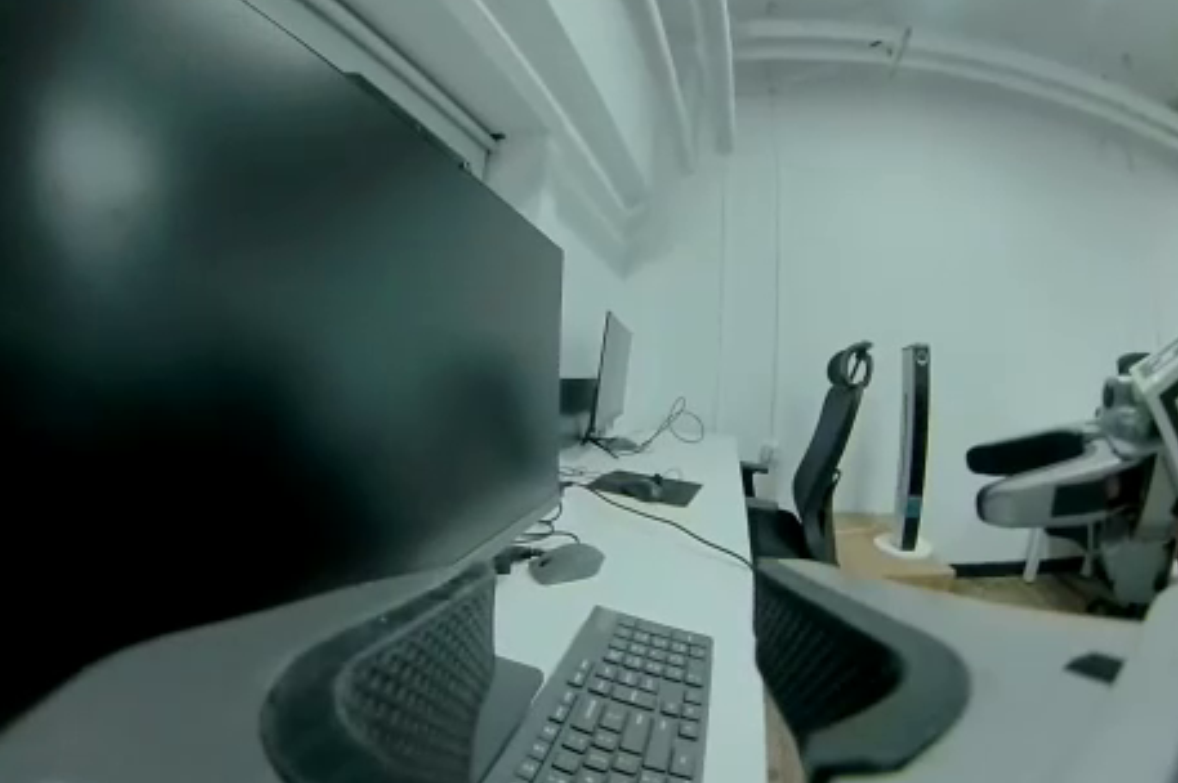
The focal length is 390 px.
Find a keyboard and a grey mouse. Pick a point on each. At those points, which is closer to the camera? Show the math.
Keyboard: pixel (630, 704), depth ≈ 26.4 cm
Grey mouse: pixel (568, 562), depth ≈ 50.8 cm
Comparison: 26.4 < 50.8
Closer: keyboard
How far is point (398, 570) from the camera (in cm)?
21.2
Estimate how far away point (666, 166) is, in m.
2.191
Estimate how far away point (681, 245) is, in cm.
215.0
